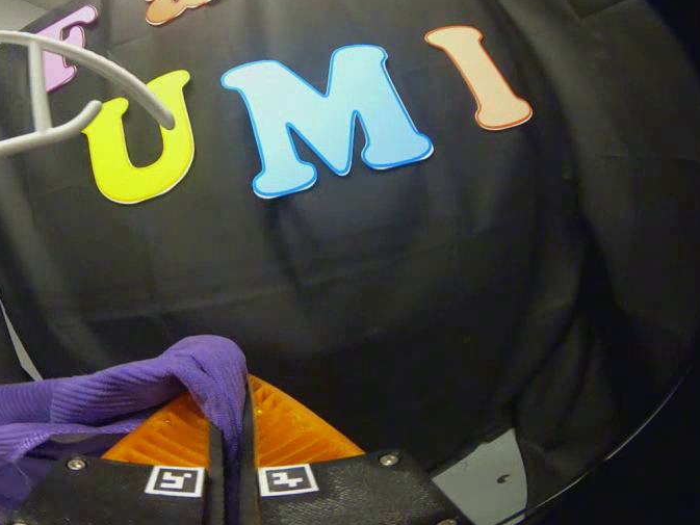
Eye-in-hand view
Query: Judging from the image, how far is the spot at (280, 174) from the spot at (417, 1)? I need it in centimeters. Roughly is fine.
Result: 58
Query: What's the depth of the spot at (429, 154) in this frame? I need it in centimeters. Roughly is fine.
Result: 55
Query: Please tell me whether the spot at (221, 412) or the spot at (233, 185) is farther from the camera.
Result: spot at (233, 185)
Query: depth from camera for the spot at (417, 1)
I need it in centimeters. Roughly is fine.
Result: 53
